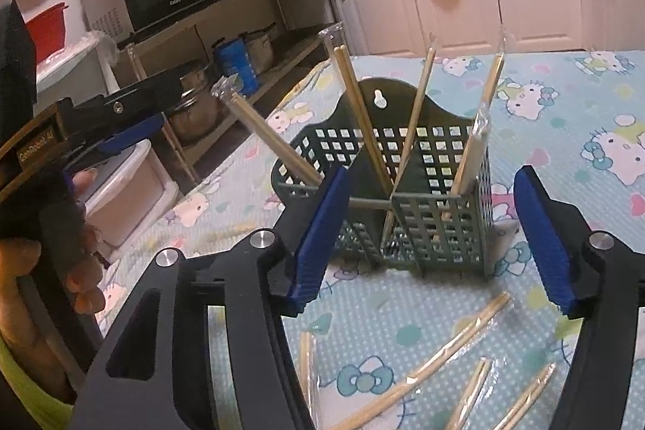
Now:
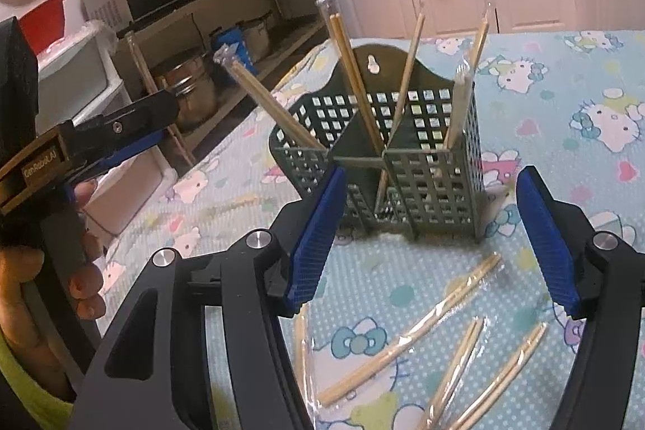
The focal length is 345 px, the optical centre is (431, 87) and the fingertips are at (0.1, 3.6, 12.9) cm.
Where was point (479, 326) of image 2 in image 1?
[487, 365]
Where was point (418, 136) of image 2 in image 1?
[426, 172]
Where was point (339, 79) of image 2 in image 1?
[344, 112]
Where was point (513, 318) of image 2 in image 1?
[521, 359]
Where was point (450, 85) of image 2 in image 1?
[461, 123]
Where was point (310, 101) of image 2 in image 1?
[313, 133]
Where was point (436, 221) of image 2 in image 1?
[445, 260]
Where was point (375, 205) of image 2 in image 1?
[381, 240]
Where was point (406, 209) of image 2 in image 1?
[413, 247]
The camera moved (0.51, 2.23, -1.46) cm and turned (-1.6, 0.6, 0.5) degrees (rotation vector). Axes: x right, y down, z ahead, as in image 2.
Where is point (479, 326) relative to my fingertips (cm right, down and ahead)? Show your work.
In image 1: (487, 365)
Lens distortion: too large to triangulate
Estimated depth ~ 20.8 cm
Right of the camera ~ 3.5 cm
Down from the camera ~ 17.6 cm
From the fingertips = (right, down, depth) - fingertips = (3.5, 17.6, 20.8) - (0.1, 3.6, 12.9) = (3.4, 14.0, 7.9) cm
Between the fingers? no
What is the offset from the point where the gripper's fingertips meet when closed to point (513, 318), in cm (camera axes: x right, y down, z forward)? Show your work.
In image 1: (521, 359)
Lens distortion: too large to triangulate
Estimated depth ~ 20.7 cm
Right of the camera ~ 6.0 cm
Down from the camera ~ 17.0 cm
From the fingertips = (right, down, depth) - fingertips = (6.0, 17.0, 20.7) - (0.1, 3.6, 12.9) = (5.9, 13.4, 7.8) cm
Between the fingers? no
